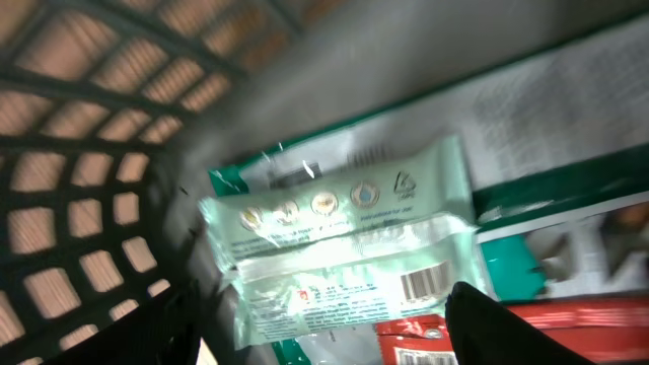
**Tell me: the point at x=632, y=175 or the point at x=227, y=346, which is nearer the camera?**
The point at x=632, y=175.

**Depth difference? the point at x=78, y=196 vs. the point at x=250, y=23. In mm, please. Roughly is fine.**
Around 27mm.

**Which is closest to the camera between the point at x=313, y=121 and the point at x=345, y=235?**
The point at x=345, y=235.

**Distance of the point at x=432, y=81 from the lens? In mm, please. Roughly is fine.**
Around 162mm.

**how far apart the point at x=632, y=175 and the point at x=227, y=346
In mm, please. Roughly is fine.**
Around 228mm.

